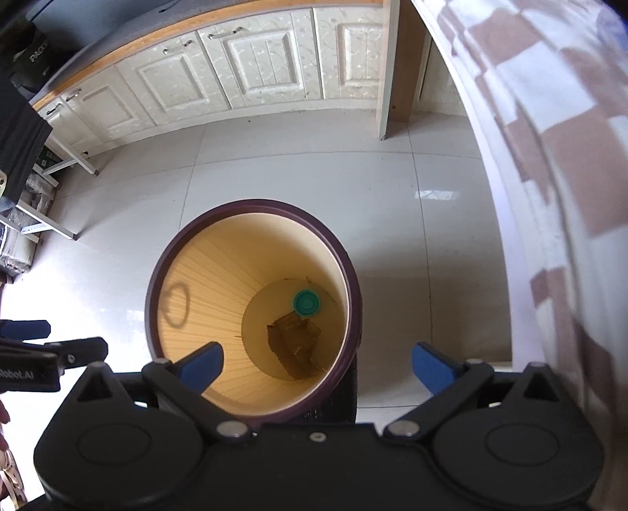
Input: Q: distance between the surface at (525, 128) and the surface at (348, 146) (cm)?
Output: 91.9 cm.
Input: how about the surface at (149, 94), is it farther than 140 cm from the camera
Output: Nope.
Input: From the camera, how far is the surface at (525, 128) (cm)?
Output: 7.7 cm.
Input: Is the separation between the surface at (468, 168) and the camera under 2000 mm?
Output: Yep.
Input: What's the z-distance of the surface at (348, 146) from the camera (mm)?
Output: 917 mm.
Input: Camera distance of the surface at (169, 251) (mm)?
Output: 315 mm.
